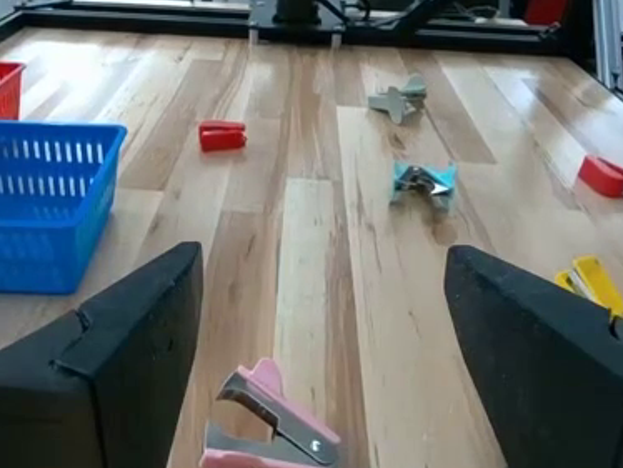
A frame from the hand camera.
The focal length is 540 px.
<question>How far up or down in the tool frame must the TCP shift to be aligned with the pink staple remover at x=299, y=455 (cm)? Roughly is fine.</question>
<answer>12cm down</answer>
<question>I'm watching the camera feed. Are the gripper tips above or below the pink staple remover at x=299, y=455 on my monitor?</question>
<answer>above</answer>
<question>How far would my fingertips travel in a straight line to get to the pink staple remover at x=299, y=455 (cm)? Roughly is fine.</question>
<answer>14cm</answer>
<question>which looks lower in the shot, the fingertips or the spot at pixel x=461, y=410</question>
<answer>the spot at pixel x=461, y=410</answer>
